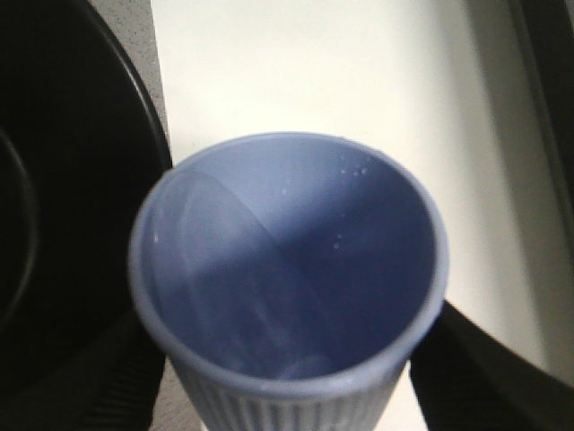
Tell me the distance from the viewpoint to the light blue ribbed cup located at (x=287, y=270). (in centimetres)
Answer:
16.8 cm
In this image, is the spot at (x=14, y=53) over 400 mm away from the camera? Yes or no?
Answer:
no
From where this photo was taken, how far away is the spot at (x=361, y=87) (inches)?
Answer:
13.8 in
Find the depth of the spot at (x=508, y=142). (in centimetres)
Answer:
30.5 cm
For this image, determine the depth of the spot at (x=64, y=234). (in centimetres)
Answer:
21.3 cm
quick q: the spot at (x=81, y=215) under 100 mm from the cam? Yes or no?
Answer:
no
